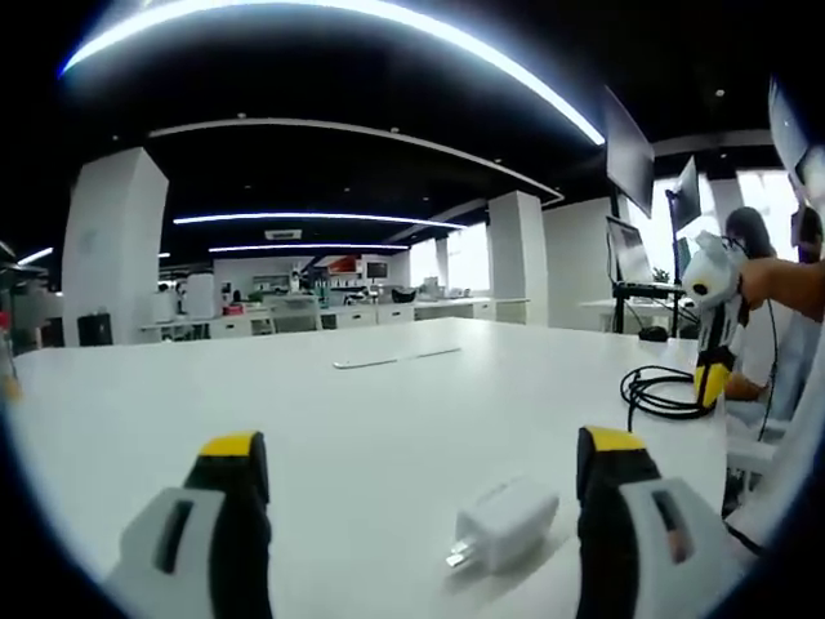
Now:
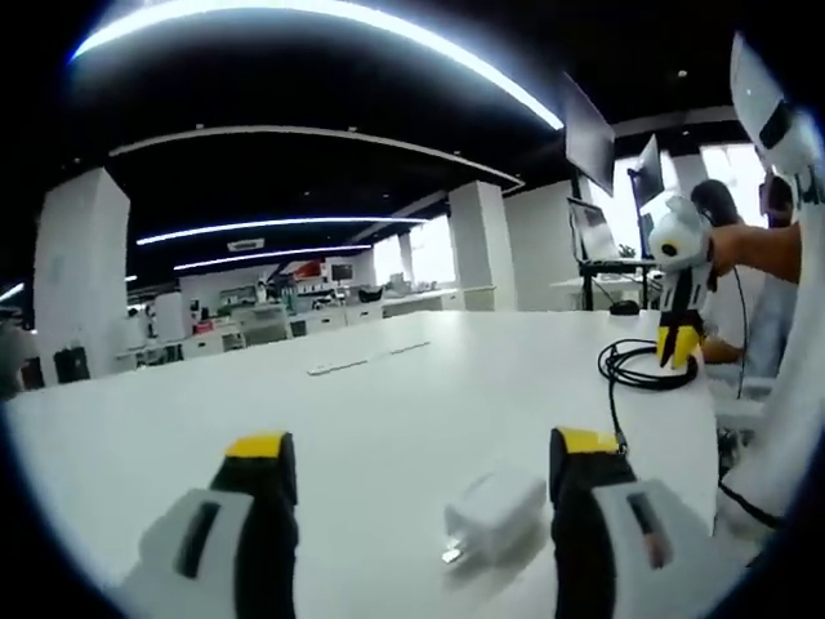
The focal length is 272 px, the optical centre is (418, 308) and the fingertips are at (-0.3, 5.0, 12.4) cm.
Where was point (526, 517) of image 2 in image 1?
[532, 531]
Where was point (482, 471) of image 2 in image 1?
[497, 481]
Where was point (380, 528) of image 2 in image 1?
[387, 526]
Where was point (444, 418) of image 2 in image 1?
[465, 426]
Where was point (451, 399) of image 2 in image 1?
[475, 407]
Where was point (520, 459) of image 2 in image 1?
[533, 474]
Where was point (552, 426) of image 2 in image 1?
[579, 428]
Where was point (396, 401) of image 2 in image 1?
[420, 404]
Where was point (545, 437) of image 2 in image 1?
[572, 439]
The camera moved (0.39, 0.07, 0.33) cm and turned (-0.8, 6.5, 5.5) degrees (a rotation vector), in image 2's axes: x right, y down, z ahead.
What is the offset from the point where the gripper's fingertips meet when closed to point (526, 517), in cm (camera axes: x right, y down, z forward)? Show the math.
Match in image 1: (532, 531)
Lens distortion: too large to triangulate
Depth by eye ≈ 9.8 cm
Right of the camera ≈ 5.4 cm
Down from the camera ≈ 10.5 cm
Offset = (right, down, depth) - fingertips = (5.4, 10.5, 9.8) - (-0.3, 5.0, 12.4) = (5.7, 5.5, -2.6) cm
Between the fingers? no
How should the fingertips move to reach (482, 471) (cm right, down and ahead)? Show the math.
Match in image 1: (497, 481)
Lens distortion: too large to triangulate
Depth by eye ≈ 17.7 cm
Right of the camera ≈ 4.9 cm
Down from the camera ≈ 12.5 cm
Offset = (right, down, depth) - fingertips = (4.9, 12.5, 17.7) - (-0.3, 5.0, 12.4) = (5.2, 7.5, 5.3) cm
Between the fingers? no
